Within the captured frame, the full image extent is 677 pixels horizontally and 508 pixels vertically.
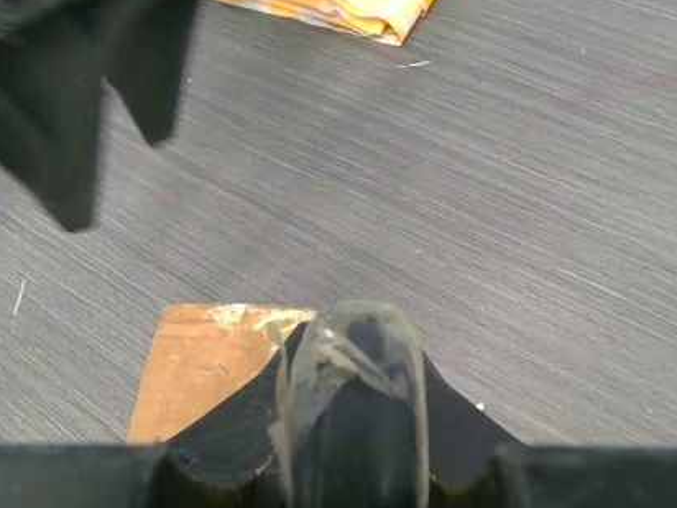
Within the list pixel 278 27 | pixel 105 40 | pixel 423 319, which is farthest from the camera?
pixel 278 27

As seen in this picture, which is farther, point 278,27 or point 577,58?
point 278,27

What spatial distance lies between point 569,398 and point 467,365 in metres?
0.052

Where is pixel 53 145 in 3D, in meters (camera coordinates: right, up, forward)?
(-0.102, 0.039, 0.235)

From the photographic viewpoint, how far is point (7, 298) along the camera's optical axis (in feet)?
1.301

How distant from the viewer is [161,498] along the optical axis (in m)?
0.038

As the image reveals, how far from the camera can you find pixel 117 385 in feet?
1.165

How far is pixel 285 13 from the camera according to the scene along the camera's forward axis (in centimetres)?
48.1

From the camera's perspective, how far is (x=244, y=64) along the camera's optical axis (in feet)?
1.527

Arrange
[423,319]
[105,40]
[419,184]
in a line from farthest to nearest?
[419,184] > [423,319] > [105,40]

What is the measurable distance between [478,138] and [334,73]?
115 millimetres

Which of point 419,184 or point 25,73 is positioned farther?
point 419,184

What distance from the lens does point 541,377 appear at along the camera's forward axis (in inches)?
12.55

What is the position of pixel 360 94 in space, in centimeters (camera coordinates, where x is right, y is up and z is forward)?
(1.5, 10.7, 43.3)

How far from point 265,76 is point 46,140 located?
24.2 cm

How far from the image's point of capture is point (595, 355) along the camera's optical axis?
320 millimetres

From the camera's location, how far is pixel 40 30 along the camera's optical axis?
21.0cm

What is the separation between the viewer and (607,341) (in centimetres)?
32.2

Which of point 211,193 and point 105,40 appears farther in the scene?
point 211,193

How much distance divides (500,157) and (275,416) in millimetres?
328

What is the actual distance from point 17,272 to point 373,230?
0.732 ft

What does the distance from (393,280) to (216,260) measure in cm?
10.7

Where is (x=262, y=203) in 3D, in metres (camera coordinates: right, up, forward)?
(-0.047, 0.031, 0.401)
